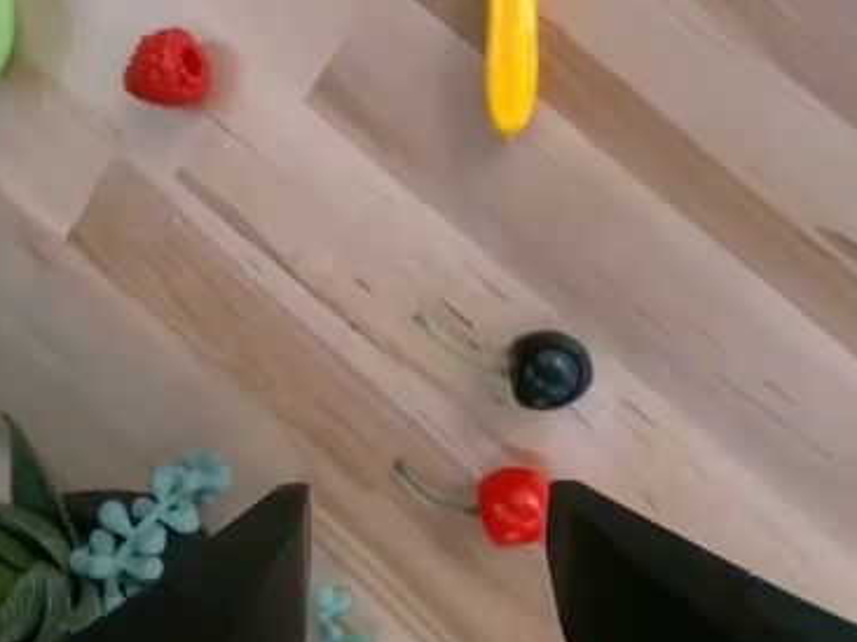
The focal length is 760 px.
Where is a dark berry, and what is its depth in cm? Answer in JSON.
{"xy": [549, 369], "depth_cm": 21.8}
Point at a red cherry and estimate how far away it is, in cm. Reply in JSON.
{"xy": [511, 504], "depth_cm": 23.6}
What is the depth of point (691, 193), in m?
0.215
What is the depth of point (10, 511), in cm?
19.4
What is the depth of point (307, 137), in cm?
23.8
